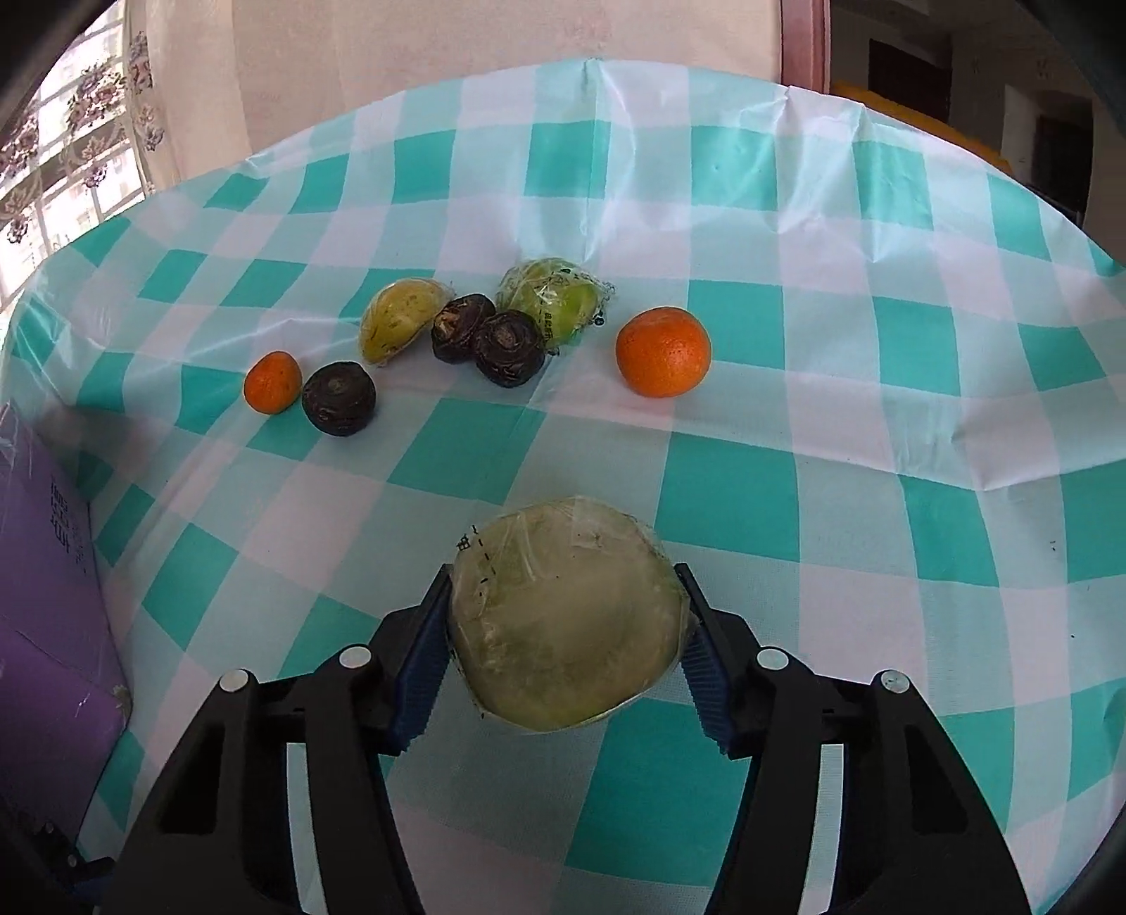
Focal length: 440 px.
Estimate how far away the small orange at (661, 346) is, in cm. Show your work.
Physical size ~ 4.1 cm
Edges: (649, 310), (678, 395)
Apparent size = sqrt((678 - 649)**2 + (395 - 310)**2) = 90 px
Distance from the camera = focal length * physical size / apparent size = 440 * 4.1 / 90 = 20.0 cm
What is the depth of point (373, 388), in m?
0.205
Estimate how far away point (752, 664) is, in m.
0.073
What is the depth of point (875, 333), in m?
0.192
